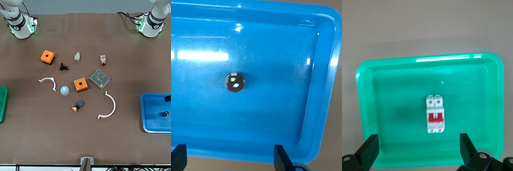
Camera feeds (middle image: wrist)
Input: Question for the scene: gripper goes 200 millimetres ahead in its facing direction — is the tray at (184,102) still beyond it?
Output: No
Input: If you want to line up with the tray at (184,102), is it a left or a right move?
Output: Left
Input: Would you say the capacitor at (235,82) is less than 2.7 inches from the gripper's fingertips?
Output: No
